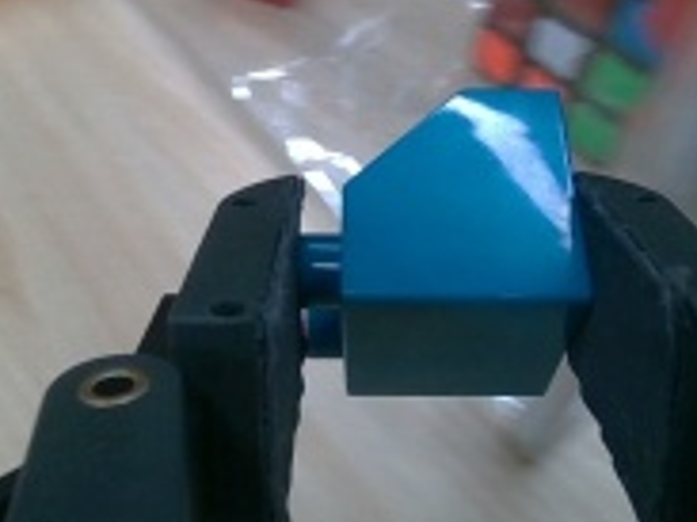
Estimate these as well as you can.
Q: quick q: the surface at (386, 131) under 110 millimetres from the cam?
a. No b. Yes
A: a
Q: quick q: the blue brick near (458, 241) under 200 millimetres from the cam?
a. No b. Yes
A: b
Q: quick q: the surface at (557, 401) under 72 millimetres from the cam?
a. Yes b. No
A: b
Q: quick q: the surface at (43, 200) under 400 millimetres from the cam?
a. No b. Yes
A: b
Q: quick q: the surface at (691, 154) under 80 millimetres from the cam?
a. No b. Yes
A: a
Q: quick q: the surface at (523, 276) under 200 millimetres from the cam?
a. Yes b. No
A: a
